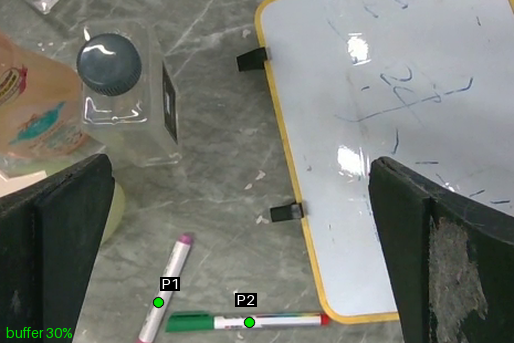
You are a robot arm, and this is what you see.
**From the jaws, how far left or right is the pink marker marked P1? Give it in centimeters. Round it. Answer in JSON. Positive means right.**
{"right_cm": -8}

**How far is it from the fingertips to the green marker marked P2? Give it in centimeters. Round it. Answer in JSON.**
{"estimate_cm": 28}

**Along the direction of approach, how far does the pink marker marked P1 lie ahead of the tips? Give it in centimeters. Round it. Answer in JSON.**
{"estimate_cm": 3}

